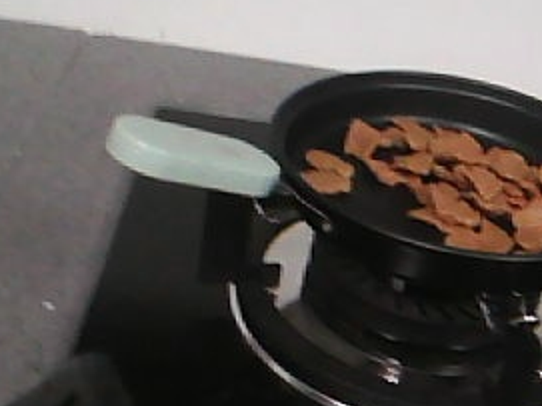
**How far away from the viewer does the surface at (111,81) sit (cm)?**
63.2

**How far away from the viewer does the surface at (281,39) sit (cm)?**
68.6

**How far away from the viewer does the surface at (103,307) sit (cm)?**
44.4

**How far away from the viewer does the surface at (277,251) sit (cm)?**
45.2

